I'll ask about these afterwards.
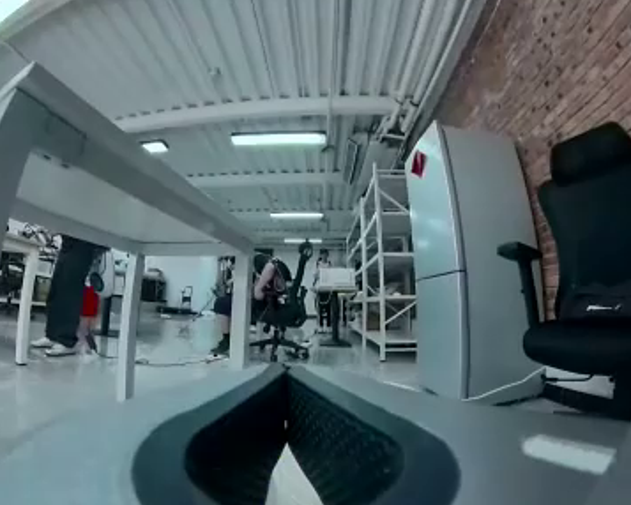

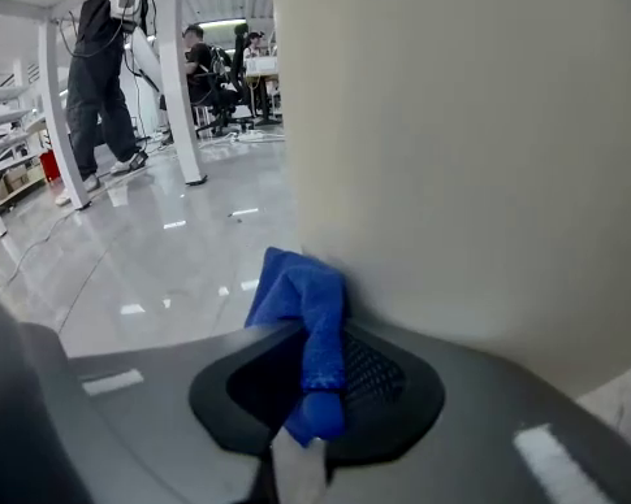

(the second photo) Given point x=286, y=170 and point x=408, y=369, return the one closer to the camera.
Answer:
Point x=408, y=369 is in front.
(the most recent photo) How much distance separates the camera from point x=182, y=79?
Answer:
0.33 metres or so.
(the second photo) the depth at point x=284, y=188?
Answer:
Point x=284, y=188 sits about 0.44 metres away.
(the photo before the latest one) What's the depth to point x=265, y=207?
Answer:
Close to 4.84 metres.
